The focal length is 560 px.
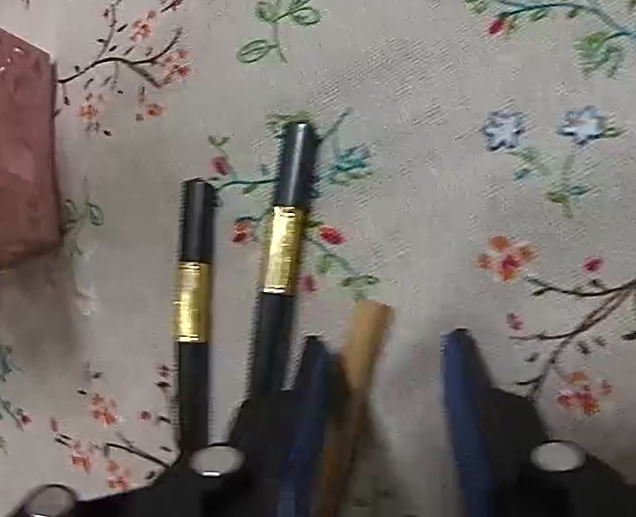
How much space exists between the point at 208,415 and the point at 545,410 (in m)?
0.082

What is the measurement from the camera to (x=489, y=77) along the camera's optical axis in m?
0.121

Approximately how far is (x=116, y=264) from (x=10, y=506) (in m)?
0.103

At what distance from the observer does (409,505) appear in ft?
0.397

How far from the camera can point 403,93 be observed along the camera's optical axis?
0.423ft

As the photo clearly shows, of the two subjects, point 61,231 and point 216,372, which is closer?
point 216,372

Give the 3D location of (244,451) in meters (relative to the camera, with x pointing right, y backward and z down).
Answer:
(-0.012, -0.085, 0.030)

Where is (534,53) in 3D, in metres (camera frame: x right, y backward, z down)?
(0.050, -0.117, -0.048)

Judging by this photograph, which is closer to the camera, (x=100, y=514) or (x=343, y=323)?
(x=100, y=514)

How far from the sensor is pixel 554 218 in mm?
114

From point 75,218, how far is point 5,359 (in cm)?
5.7

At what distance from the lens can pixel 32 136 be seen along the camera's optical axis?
0.518ft

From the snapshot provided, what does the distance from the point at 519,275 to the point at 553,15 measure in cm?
6.2

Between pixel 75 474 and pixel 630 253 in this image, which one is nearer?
pixel 630 253

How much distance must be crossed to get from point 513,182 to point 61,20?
164mm

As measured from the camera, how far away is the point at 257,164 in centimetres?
14.1

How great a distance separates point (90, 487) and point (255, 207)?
0.329ft

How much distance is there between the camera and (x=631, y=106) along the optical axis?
106 mm

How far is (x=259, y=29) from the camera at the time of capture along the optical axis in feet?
0.474

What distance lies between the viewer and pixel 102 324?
0.504 feet

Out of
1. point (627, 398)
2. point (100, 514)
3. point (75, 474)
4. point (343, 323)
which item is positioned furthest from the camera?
point (75, 474)

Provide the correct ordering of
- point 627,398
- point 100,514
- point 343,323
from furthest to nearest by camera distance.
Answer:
point 343,323, point 627,398, point 100,514

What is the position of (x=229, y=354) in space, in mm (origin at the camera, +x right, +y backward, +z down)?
(-22, -139, 24)
